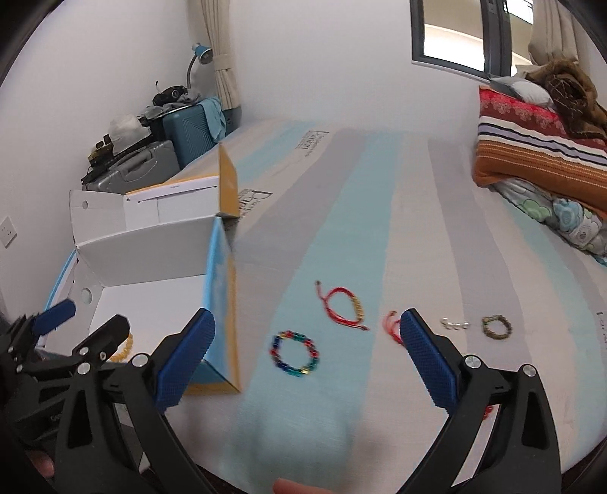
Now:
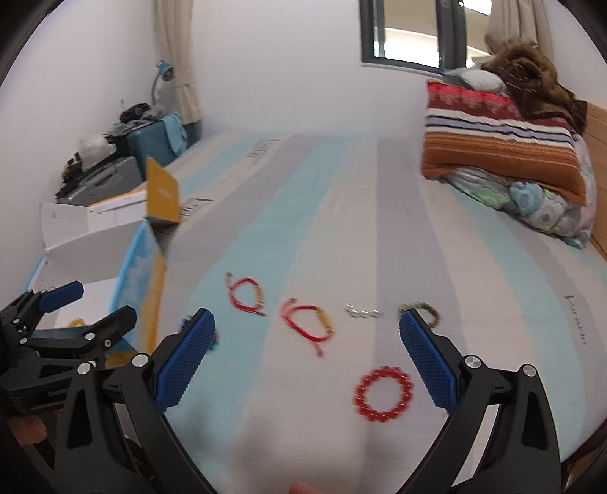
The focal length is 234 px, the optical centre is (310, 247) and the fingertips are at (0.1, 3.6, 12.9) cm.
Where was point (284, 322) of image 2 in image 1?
[389, 337]
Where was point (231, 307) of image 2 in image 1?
[329, 321]
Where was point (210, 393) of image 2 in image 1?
[319, 415]
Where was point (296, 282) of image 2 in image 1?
[391, 293]
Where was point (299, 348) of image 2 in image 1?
[406, 363]
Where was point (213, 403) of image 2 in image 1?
[322, 425]
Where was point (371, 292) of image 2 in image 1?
[459, 304]
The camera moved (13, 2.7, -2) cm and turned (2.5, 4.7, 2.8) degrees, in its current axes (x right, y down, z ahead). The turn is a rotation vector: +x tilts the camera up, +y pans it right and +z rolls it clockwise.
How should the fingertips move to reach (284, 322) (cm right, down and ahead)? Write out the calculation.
In image 1: (389, 337)
Lens distortion: too large to triangulate
Depth by eye ≈ 32.4 cm
Right of the camera ≈ -3.7 cm
Down from the camera ≈ 10.9 cm
From the fingertips = (right, down, depth) - fingertips = (-3.7, 10.9, 32.4) - (0.1, 3.6, 12.9) = (-3.8, 7.3, 19.5) cm
Between the fingers? no
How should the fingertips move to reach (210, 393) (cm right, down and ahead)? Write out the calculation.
In image 1: (319, 415)
Lens distortion: too large to triangulate
Depth by eye ≈ 23.8 cm
Right of the camera ≈ -12.9 cm
Down from the camera ≈ 18.8 cm
From the fingertips = (right, down, depth) - fingertips = (-12.9, 18.8, 23.8) - (0.1, 3.6, 12.9) = (-13.0, 15.2, 10.9) cm
Between the fingers? no
